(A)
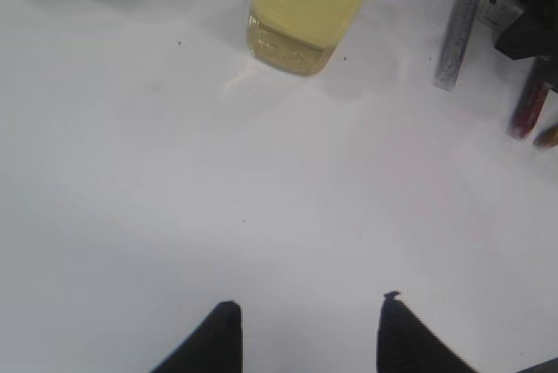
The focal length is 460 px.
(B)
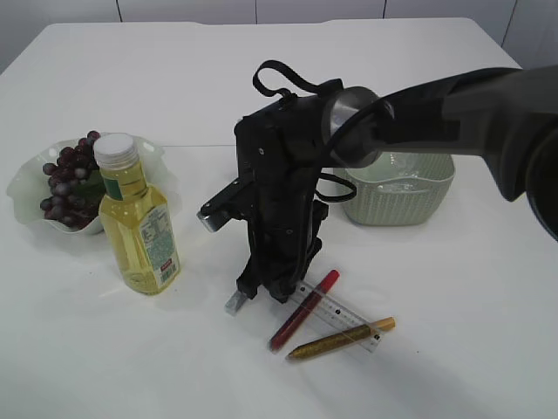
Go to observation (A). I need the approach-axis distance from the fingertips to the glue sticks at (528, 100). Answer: 0.262m
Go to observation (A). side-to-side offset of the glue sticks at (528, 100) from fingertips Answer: 0.167m to the right
